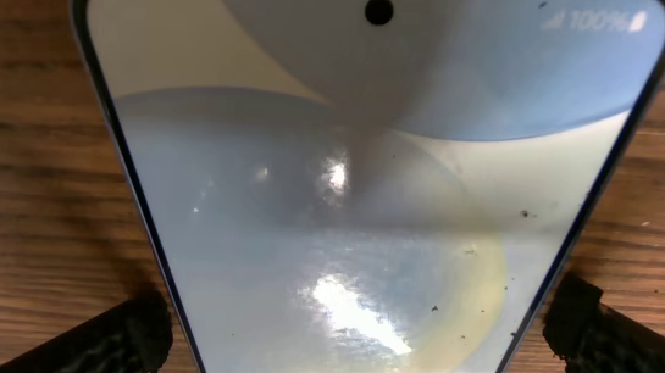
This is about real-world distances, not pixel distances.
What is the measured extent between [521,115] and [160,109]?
0.055 metres

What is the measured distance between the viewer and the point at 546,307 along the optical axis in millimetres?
91

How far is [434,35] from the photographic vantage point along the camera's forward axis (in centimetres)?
5.3

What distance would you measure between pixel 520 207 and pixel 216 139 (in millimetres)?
54

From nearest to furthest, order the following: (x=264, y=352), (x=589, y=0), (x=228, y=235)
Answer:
(x=589, y=0) → (x=228, y=235) → (x=264, y=352)

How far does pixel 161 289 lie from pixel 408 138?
6.7 centimetres

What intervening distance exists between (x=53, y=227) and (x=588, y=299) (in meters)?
0.113

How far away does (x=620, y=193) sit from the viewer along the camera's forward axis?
0.072 m

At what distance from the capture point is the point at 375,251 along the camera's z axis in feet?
0.255

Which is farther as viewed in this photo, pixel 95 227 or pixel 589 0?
pixel 95 227

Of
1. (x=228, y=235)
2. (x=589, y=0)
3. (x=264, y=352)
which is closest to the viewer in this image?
(x=589, y=0)

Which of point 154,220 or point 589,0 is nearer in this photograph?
point 589,0

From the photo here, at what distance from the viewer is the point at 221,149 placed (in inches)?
2.56

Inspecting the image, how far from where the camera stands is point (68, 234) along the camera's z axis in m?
0.082

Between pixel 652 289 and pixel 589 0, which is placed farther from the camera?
pixel 652 289

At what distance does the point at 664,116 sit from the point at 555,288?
4.3cm

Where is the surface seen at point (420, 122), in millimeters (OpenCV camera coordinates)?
(14, -10, 60)

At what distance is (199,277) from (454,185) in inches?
2.17

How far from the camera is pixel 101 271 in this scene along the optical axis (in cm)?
8.9

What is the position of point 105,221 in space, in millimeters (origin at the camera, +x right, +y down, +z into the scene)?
(-45, 7, 80)

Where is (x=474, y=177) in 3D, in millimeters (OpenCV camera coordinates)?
(24, -2, 66)

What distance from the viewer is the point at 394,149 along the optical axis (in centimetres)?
6.3

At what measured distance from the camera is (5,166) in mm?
72
